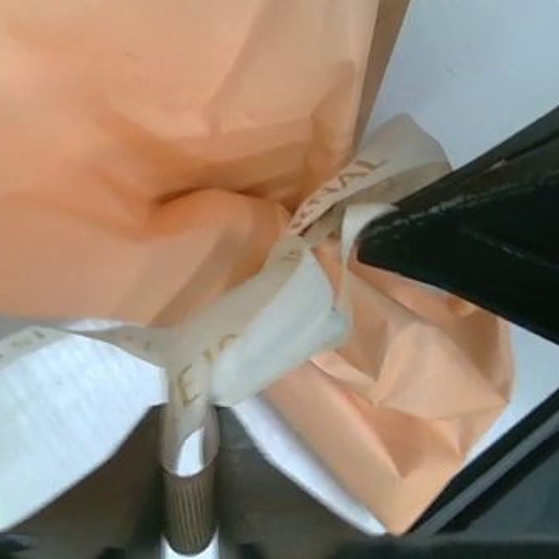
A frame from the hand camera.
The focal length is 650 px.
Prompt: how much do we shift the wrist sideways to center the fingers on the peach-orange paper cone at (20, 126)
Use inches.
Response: 1.6 left

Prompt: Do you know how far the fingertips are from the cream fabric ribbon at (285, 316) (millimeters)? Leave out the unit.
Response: 35

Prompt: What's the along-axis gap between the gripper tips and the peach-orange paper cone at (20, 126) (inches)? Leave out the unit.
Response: 2.3

